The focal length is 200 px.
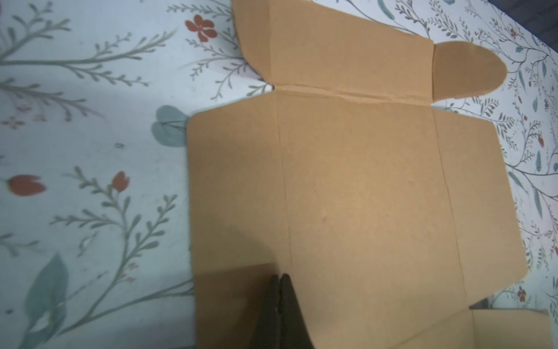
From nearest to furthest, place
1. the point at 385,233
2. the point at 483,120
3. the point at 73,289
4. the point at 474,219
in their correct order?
the point at 73,289
the point at 385,233
the point at 474,219
the point at 483,120

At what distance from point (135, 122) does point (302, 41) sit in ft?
0.33

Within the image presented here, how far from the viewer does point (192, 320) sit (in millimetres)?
85

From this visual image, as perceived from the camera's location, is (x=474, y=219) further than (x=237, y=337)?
Yes

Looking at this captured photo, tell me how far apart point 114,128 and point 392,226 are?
6.36 inches

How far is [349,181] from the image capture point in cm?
12.2

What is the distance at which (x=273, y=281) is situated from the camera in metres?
0.09

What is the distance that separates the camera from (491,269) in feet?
0.55

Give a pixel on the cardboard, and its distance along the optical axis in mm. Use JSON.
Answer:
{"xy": [362, 187], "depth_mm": 126}

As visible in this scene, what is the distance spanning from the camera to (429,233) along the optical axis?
0.470 ft

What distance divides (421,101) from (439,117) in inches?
1.06

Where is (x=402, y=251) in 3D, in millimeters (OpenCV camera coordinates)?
(82, 48, 131)

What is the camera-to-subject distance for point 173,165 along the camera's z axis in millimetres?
90

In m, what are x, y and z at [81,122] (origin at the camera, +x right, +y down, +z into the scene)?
(-0.081, -0.020, 0.080)

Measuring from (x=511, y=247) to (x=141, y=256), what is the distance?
291 mm

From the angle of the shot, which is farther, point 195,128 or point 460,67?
point 460,67

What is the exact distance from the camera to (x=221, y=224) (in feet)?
0.30

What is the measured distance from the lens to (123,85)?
87 mm
